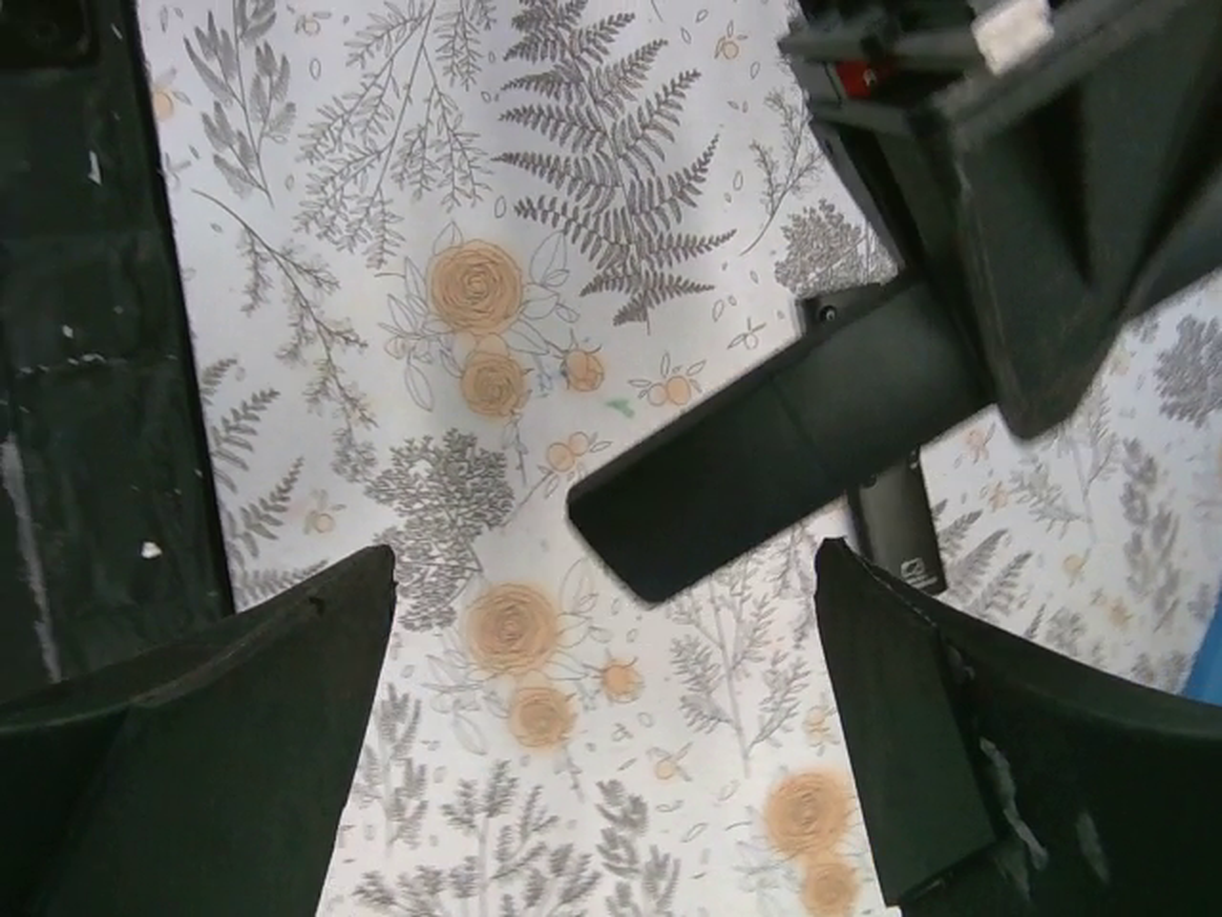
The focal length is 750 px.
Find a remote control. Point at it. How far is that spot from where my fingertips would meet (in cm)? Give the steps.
Where the fingertips would meet: at (604, 563), depth ≈ 14.9 cm
Remote control: at (764, 461), depth ≈ 16.9 cm
Ahead = object depth - fingertip depth = 16.9 - 14.9 = 2.0 cm
Right of the fingertips ≈ 3.6 cm
Down from the fingertips ≈ -2.0 cm
Distance = sqrt(ahead^2 + right^2 + down^2) = sqrt(2.0^2 + 3.6^2 + (-2.0)^2) = 4.6 cm
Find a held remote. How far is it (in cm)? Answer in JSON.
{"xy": [898, 541], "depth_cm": 34.9}
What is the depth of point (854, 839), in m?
0.366
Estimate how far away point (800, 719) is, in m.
0.357
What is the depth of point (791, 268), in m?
0.347
